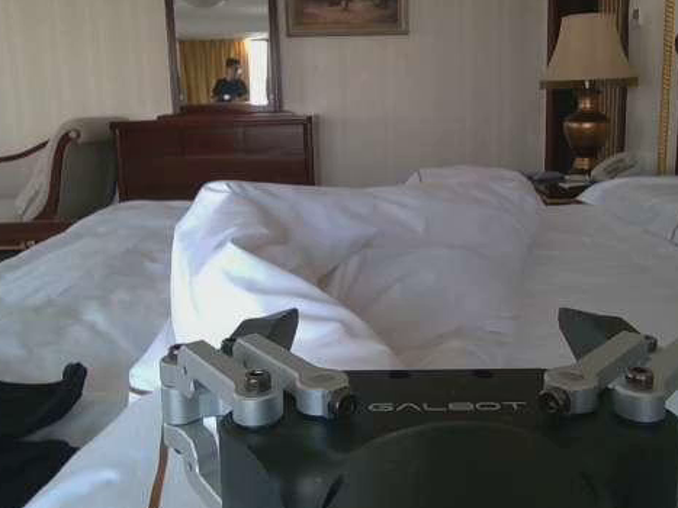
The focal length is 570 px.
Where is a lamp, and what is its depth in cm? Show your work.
Location: (588, 57)
Edge pixels: (567, 16), (606, 134)
Apparent span = √((606 − 567)² + (134 − 16)²) = 124 px
Physical span ≈ 56.6 cm
Depth = focal length × physical span / apparent span = 570 × 56.6 / 124 = 260.2 cm
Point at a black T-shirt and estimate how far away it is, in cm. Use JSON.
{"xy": [227, 90], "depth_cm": 373.0}
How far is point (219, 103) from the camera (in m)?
3.735
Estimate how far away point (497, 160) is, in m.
3.951
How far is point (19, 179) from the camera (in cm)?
365.5
